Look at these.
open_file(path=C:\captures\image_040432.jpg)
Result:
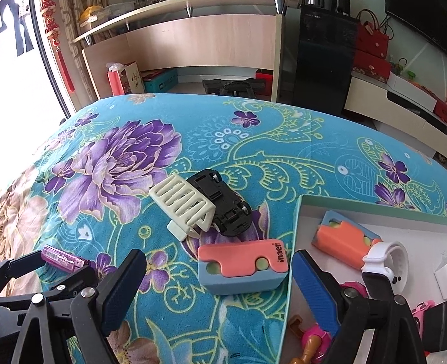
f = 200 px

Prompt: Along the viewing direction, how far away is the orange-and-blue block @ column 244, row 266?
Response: Close to 13.7cm.

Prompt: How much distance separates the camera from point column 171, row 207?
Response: Roughly 14.6cm.

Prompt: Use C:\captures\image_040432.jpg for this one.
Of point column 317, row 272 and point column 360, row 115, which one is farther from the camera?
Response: I think point column 360, row 115.

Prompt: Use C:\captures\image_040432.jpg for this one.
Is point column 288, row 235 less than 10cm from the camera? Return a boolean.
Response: False

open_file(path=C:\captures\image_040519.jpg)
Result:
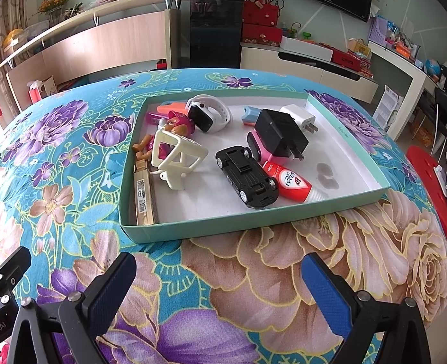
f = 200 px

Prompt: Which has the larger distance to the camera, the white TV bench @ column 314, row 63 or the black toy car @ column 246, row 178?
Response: The white TV bench sits farther back.

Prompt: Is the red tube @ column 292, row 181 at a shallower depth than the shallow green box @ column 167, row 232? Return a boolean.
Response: False

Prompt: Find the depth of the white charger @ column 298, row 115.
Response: Roughly 25.9cm.

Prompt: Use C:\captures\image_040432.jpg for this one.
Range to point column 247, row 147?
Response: Its depth is about 24.8cm.

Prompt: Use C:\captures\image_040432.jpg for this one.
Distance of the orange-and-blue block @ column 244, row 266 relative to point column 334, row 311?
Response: Around 8.6cm, point to point.

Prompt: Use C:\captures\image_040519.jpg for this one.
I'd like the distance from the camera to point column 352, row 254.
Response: It's roughly 15.2cm from the lens.

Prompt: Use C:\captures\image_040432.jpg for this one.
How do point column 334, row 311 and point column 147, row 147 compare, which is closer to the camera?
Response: The closer one is point column 334, row 311.

